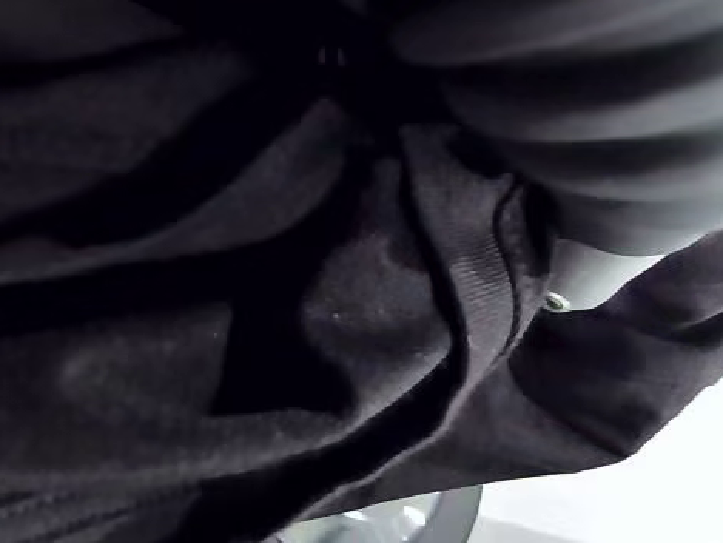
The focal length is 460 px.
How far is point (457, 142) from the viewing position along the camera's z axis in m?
0.072

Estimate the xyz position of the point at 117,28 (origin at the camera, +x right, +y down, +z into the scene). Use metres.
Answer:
(-0.035, -0.036, 0.070)

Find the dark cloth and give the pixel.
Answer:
(188, 340)

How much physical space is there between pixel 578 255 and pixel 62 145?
80 millimetres

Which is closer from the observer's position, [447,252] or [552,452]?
[447,252]

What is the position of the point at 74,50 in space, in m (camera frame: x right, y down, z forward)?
(-0.040, -0.031, 0.067)

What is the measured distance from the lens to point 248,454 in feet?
0.216

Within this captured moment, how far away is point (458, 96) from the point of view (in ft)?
0.206

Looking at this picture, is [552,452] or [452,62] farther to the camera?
[552,452]

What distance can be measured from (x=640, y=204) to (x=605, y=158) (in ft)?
0.037

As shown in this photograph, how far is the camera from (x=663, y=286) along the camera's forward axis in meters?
0.109

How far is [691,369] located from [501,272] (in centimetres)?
8.6

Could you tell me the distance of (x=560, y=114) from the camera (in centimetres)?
5.4

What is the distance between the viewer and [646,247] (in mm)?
70

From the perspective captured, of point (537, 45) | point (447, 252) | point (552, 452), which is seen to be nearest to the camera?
point (537, 45)

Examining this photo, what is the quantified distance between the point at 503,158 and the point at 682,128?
0.023 meters

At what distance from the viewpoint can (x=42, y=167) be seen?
0.211ft

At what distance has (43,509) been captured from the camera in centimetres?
6.1
